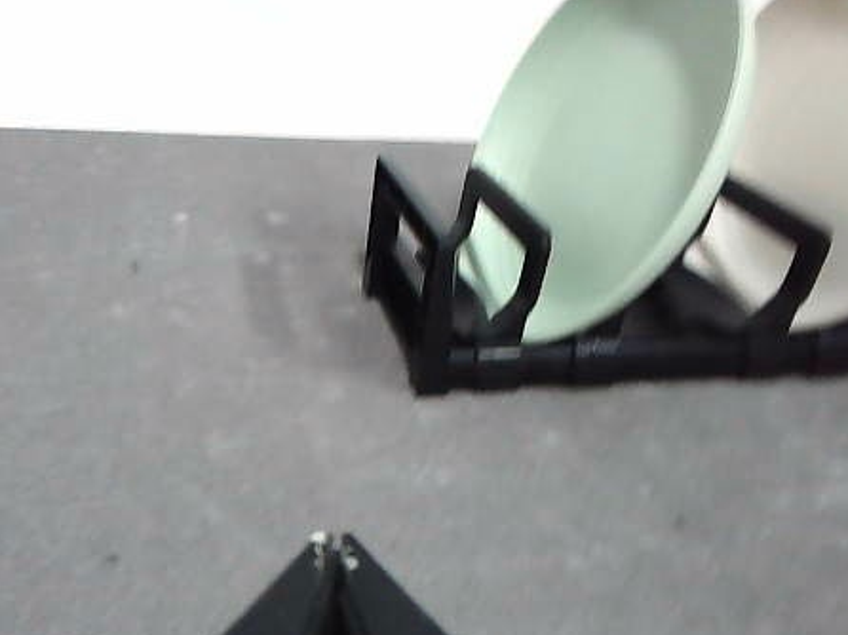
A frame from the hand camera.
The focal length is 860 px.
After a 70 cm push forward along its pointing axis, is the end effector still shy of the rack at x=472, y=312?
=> No.
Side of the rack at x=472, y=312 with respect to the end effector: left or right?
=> Right.
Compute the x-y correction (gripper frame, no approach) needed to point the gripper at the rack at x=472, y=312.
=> 6.9 cm right, 4.2 cm down.
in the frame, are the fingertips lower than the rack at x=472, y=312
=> Yes.
